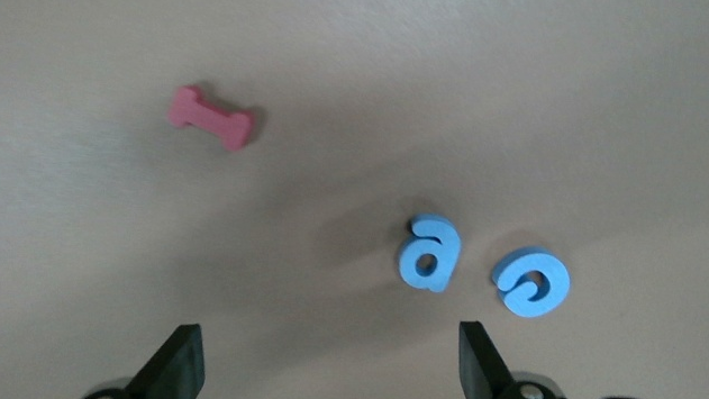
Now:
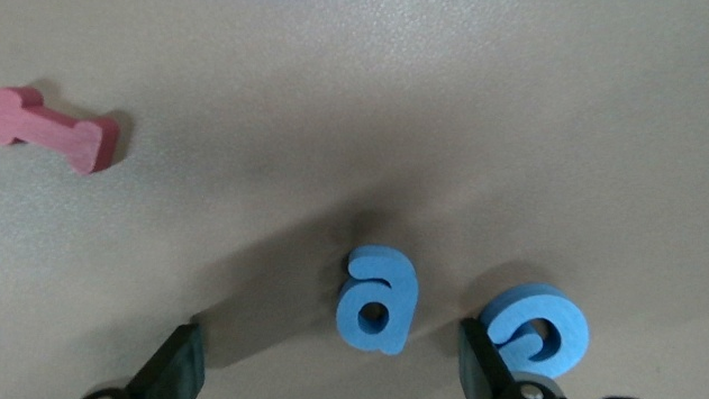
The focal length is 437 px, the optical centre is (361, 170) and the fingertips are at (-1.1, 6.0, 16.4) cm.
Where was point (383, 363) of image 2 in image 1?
[431, 298]
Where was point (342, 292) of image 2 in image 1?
[405, 245]
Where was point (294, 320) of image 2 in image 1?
[368, 265]
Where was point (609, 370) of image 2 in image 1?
[583, 312]
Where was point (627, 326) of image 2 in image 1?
[599, 280]
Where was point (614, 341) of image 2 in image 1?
[589, 290]
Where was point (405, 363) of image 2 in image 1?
[443, 300]
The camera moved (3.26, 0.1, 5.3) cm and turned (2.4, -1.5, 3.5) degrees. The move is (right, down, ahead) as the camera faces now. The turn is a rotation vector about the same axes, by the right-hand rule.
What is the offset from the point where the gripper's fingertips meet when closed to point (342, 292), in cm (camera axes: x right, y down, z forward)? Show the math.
Match in image 1: (405, 245)
Lens distortion: small
Corrected for the turn = (405, 245) rotated by (-2.4, 1.5, -3.5) degrees = (422, 261)
Shift in x = 422 - 342 = 80 px
Pixels from centre = 422 - 361 = 61 px
Depth = (focal length * move right - pixels from centre * move ahead) / shift = (437 * 3.26 - 61 * 5.3) / 80 = (1424.62 - 323.3) / 80 = 1101.32 / 80 = 13.8 cm
Right of the camera = (x - centre x) * depth / focal length = (342 - 361) * 13.8 / 437 = -0.6 cm
Down from the camera = (y - centre y) * depth / focal length = (292 - 170) * 13.8 / 437 = 3.9 cm
Offset = (right, down, depth) - fingertips = (-0.6, 3.9, 13.8) - (-1.1, 6.0, 16.4) = (0.5, -2.1, -2.6) cm
Between the fingers? no
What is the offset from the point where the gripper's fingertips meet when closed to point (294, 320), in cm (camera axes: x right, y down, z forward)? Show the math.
Match in image 1: (368, 265)
Lens distortion: small
Corrected for the turn = (368, 265) rotated by (-2.4, 1.5, -3.5) degrees = (386, 283)
Shift in x = 386 - 294 = 92 px
Pixels from centre = 386 - 361 = 25 px
Depth = (focal length * move right - pixels from centre * move ahead) / shift = (437 * 3.26 - 25 * 5.3) / 92 = (1424.62 - 132.5) / 92 = 1292.12 / 92 = 14.0 cm
Right of the camera = (x - centre x) * depth / focal length = (294 - 361) * 14.0 / 437 = -2.1 cm
Down from the camera = (y - centre y) * depth / focal length = (320 - 170) * 14.0 / 437 = 4.8 cm
Offset = (right, down, depth) - fingertips = (-2.1, 4.8, 14.0) - (-1.1, 6.0, 16.4) = (-1.0, -1.2, -2.4) cm
Between the fingers? maybe
